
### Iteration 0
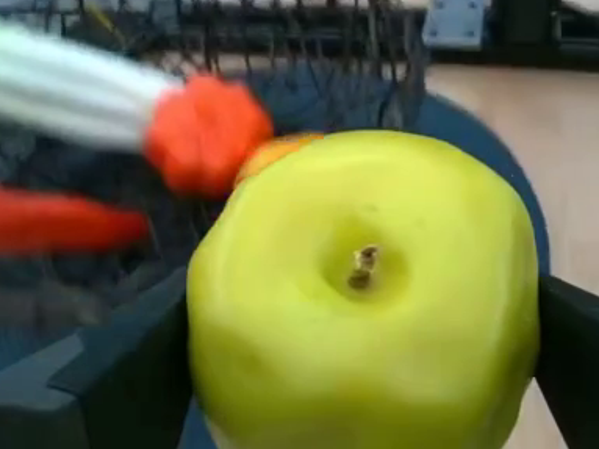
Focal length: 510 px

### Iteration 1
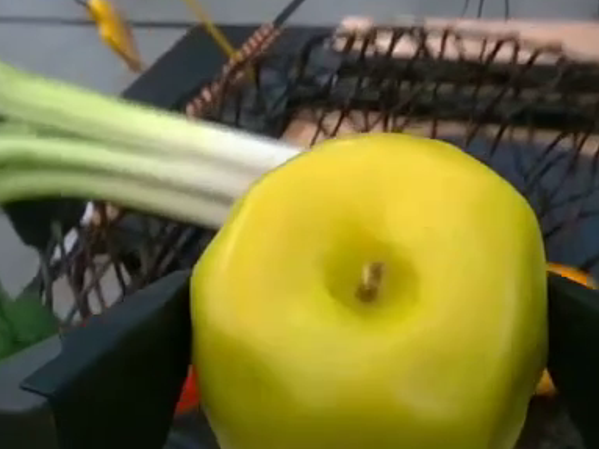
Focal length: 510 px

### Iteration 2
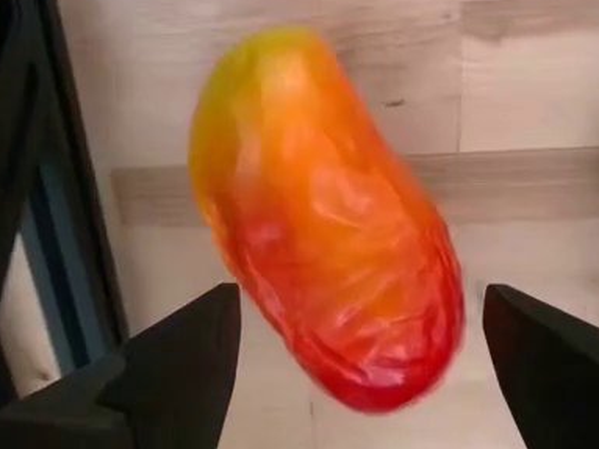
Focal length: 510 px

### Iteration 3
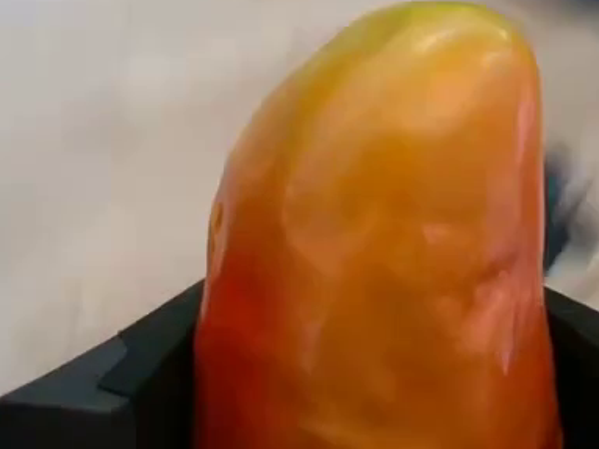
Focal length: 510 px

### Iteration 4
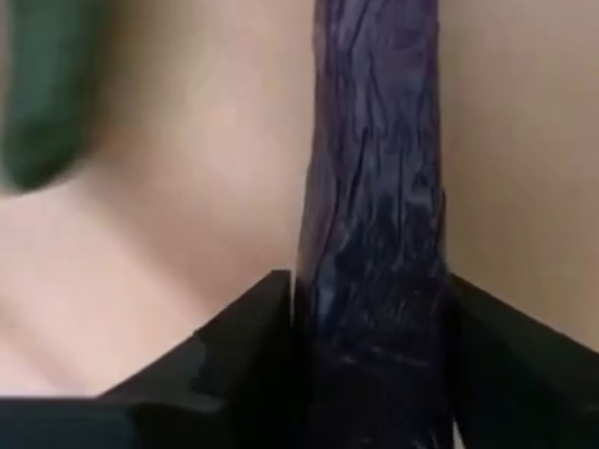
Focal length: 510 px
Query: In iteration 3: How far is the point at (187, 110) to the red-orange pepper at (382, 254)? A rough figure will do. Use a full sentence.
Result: The point at (187, 110) and the red-orange pepper at (382, 254) are 204 mm apart.
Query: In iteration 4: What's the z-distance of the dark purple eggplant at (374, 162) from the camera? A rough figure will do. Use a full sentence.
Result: The dark purple eggplant at (374, 162) appears at a camera distance of 89 mm.
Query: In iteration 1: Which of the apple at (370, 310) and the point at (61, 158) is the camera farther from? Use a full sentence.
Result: Between the apple at (370, 310) and the point at (61, 158), the object deeper in the scene is the point at (61, 158).
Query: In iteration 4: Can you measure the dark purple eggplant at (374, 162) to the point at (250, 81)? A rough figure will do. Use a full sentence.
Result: The dark purple eggplant at (374, 162) and the point at (250, 81) sit about 44 mm from each other.
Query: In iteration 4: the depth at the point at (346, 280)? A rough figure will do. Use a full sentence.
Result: The distance between the lens and the point at (346, 280) is 87 mm.
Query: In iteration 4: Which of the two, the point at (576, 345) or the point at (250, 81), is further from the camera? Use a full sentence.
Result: Between the point at (250, 81) and the point at (576, 345), the one that lies farther from the camera is the point at (250, 81).
